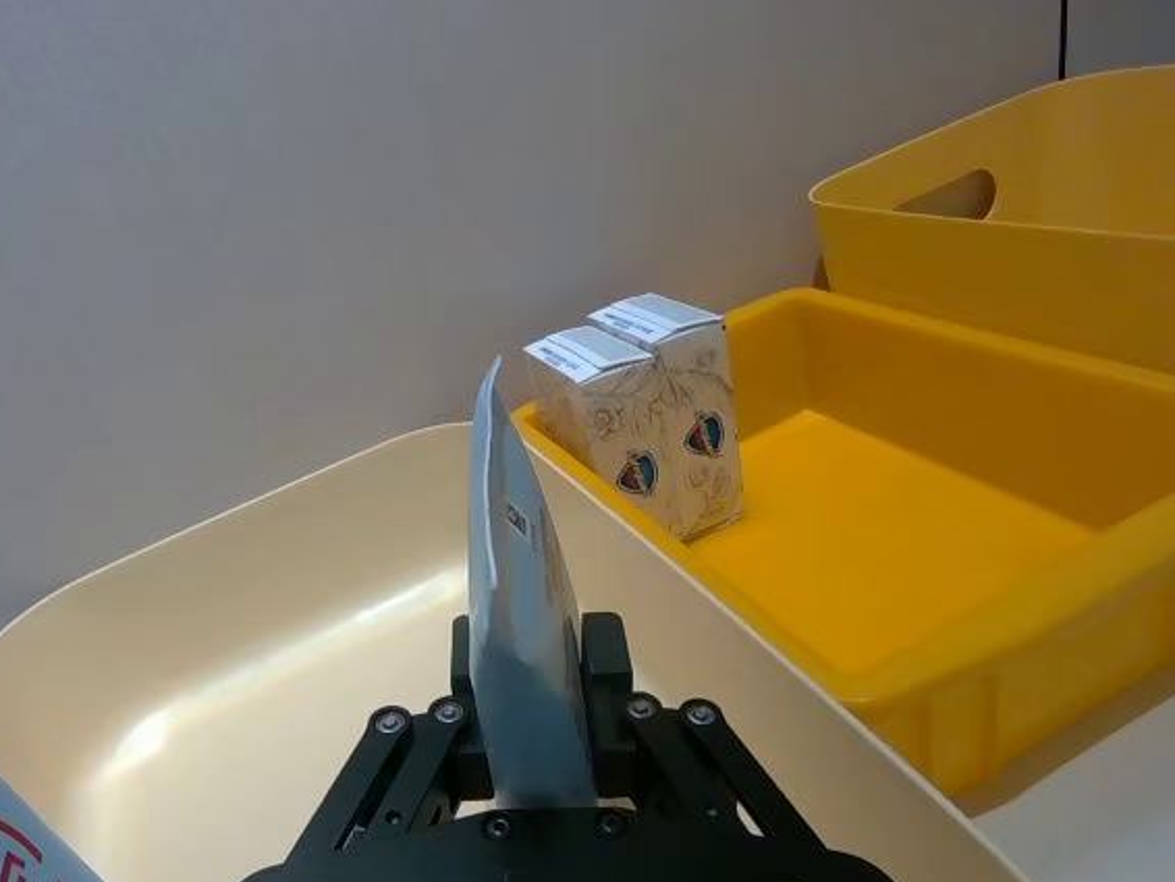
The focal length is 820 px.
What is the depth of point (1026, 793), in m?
0.24
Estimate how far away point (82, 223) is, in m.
0.31
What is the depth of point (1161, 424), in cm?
26.9
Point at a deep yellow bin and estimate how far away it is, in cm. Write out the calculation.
Pixel: (951, 544)
Opposite edges: (736, 312), (1157, 665)
Size in pixels = sqrt((1157 - 736)^2 + (665 - 312)^2) = 549 px
True size: about 23.7 cm
Depth = focal length * true size / size in pixels = 820 * 23.7 / 549 = 35.4 cm
